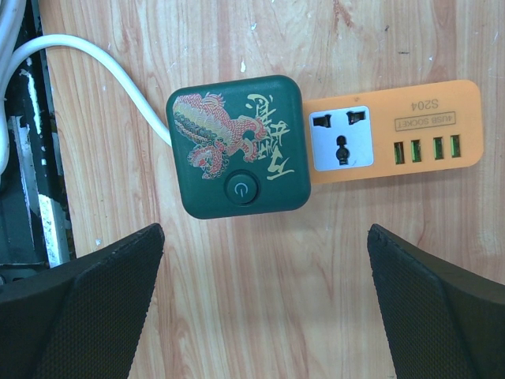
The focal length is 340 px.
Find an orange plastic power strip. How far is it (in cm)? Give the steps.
Location: (409, 128)
Edges: (389, 89), (400, 174)
Span in the image = sqrt((400 - 389)**2 + (174 - 89)**2) = 86 px
Actual span ~ 4.8 cm
Depth = focal length * actual span / span in the image = 340 * 4.8 / 86 = 19.0 cm
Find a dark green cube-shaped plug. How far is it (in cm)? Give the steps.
Location: (235, 118)
Edges: (231, 81), (247, 214)
Span in the image = sqrt((247 - 231)**2 + (214 - 81)**2) = 134 px
Actual span ~ 5.5 cm
Depth = focal length * actual span / span in the image = 340 * 5.5 / 134 = 14.0 cm
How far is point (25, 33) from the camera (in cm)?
23.2
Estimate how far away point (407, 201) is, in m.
0.227
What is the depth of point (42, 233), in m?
0.254
